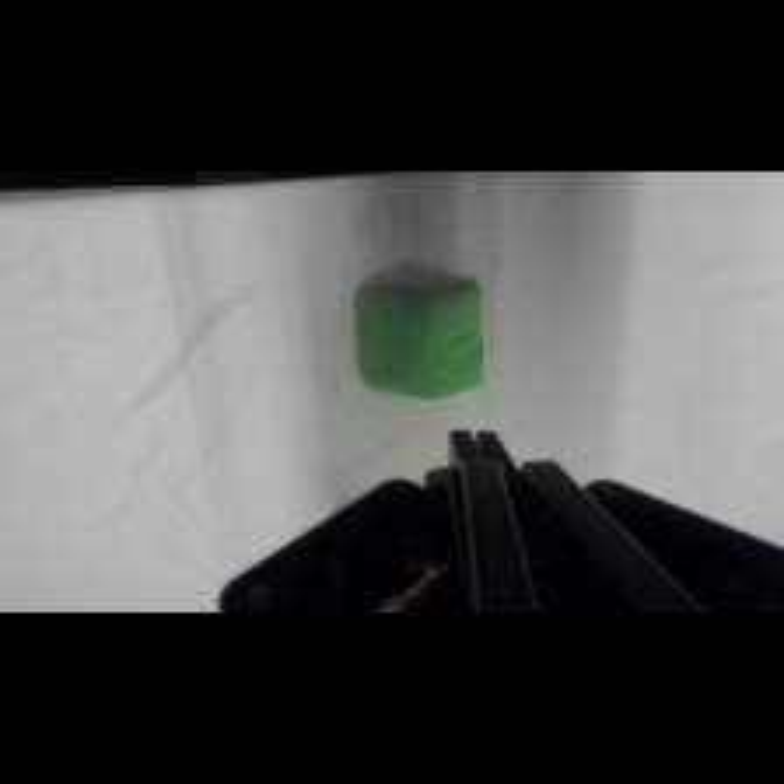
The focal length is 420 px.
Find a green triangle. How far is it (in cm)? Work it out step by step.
Location: (418, 334)
Edge pixels: (418, 267), (418, 397)
Apparent size = 397 − 267 = 130 px
Physical size ≈ 10.2 cm
Depth = focal length × physical size ÷ apparent size = 420 × 10.2 ÷ 130 = 33.0 cm
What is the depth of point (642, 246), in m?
0.332
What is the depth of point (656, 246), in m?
0.332
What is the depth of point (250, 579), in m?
0.083
